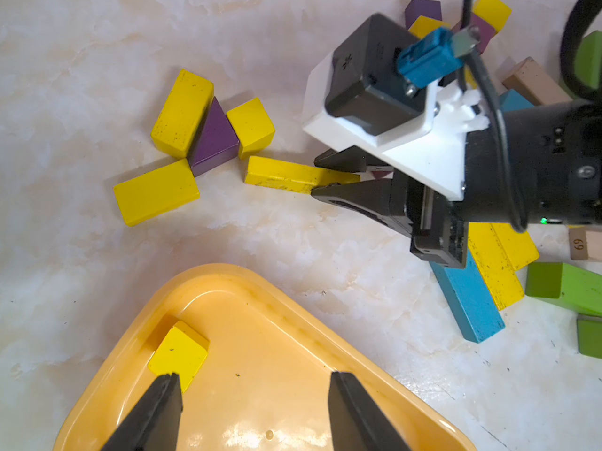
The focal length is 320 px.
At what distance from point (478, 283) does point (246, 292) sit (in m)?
0.195

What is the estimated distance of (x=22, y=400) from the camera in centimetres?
19.8

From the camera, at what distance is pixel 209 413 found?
22.9cm

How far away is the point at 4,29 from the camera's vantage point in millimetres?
221

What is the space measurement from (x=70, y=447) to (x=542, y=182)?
26.9cm

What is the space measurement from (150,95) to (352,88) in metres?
0.202

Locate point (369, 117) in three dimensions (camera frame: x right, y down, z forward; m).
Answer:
(0.027, -0.042, 0.134)

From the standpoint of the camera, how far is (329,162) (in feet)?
0.846

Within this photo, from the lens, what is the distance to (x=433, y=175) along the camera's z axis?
0.164 meters

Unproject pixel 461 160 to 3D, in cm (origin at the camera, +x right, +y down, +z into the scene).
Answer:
(8.0, -3.2, 17.5)

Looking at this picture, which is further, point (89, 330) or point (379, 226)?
point (379, 226)

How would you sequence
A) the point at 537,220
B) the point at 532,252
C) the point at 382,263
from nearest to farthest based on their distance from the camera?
the point at 537,220 < the point at 382,263 < the point at 532,252

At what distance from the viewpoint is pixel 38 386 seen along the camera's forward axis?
0.202 meters

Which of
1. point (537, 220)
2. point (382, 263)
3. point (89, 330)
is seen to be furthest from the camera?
point (382, 263)

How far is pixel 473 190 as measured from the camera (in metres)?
0.182

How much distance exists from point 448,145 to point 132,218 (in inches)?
8.14

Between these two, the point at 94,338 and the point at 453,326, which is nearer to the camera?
the point at 94,338

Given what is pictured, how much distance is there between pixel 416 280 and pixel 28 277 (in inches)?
12.27

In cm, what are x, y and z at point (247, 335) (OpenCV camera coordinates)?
(-4.3, 7.9, 24.4)

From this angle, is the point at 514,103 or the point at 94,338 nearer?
the point at 94,338

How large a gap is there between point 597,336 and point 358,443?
339mm

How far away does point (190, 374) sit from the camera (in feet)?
0.662

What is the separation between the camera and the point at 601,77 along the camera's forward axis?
13.8 cm
